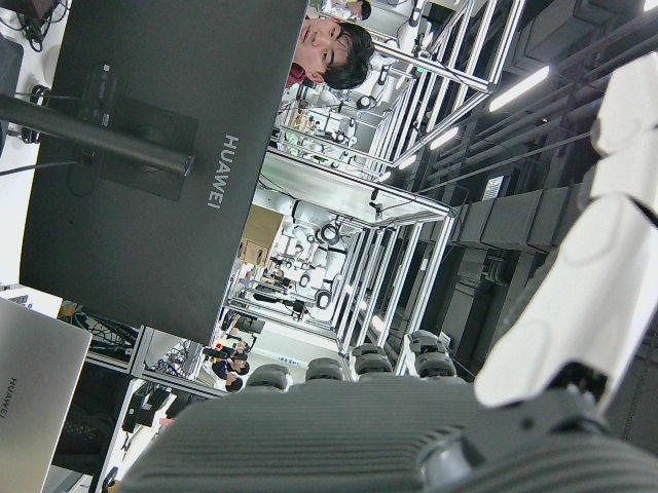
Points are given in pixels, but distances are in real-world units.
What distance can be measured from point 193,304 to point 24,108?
340 mm

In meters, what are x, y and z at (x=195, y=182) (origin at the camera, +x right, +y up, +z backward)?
(-0.193, 0.097, -0.685)

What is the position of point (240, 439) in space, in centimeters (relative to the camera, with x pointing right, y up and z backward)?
(-2.6, -5.4, -13.6)

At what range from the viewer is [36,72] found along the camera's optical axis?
78.6 centimetres

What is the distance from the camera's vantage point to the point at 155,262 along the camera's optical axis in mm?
712

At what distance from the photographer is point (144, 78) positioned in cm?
66.4

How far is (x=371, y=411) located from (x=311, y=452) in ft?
0.08

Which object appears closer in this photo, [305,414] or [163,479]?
[163,479]

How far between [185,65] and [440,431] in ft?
2.15

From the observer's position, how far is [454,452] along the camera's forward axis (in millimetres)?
118

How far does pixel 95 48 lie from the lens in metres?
0.66

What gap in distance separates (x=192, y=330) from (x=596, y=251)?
0.68 meters

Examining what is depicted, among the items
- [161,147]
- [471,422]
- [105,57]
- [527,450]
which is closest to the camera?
[527,450]

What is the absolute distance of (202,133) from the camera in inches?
26.48

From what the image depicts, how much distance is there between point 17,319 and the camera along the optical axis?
814mm

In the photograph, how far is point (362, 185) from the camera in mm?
2204

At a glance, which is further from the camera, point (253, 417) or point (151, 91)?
point (151, 91)

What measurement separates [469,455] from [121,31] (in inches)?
28.39

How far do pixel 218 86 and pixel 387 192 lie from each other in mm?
1583

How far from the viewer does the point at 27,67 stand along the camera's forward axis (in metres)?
0.76

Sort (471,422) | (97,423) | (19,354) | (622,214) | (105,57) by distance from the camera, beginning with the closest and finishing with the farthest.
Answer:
1. (471,422)
2. (622,214)
3. (105,57)
4. (19,354)
5. (97,423)

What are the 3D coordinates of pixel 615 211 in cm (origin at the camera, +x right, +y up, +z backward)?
(8.3, 1.1, -13.8)

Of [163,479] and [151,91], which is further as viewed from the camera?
[151,91]
